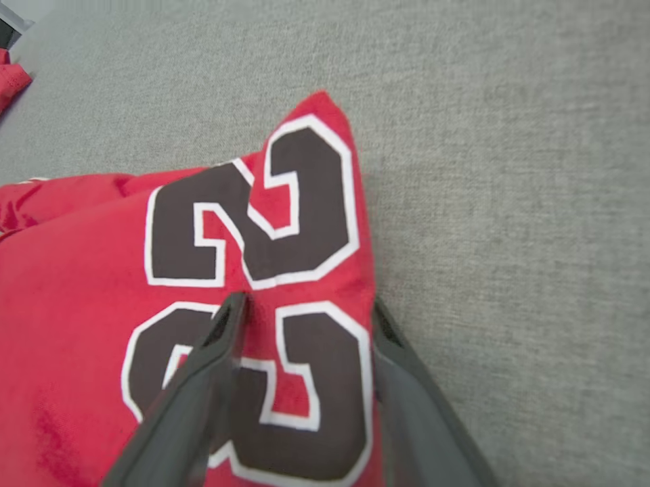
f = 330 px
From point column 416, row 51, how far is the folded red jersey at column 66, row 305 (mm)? 162 mm
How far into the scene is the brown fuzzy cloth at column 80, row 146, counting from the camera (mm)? I don't see the brown fuzzy cloth anywhere in the frame.
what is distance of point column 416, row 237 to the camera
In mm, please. 107 mm
